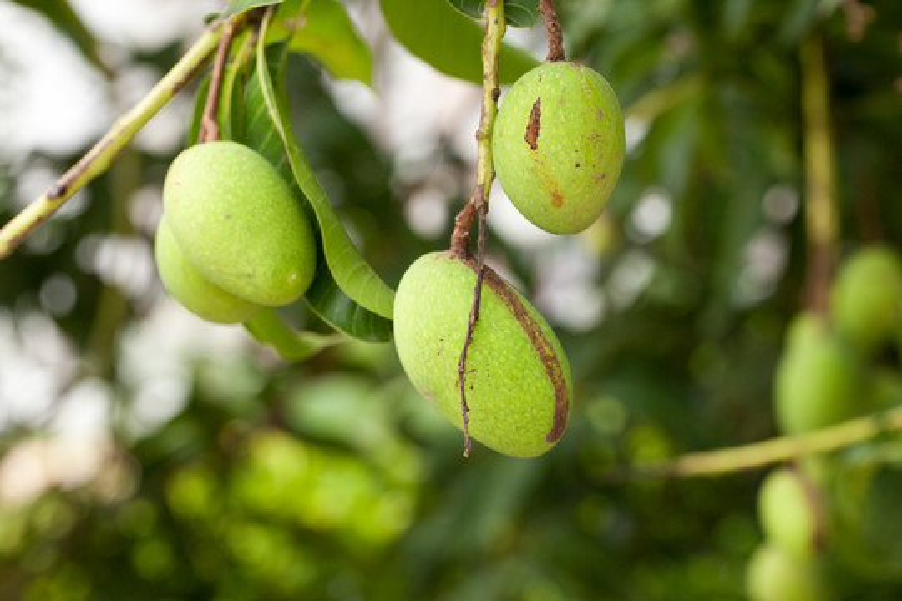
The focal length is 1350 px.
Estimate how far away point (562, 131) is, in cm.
50.7
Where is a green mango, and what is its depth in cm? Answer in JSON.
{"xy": [493, 356], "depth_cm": 50.7}
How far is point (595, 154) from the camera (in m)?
0.509
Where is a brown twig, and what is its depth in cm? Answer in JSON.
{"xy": [817, 176], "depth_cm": 97.3}
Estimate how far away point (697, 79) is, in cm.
104.4
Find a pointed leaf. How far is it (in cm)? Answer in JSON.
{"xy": [324, 214], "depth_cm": 55.3}
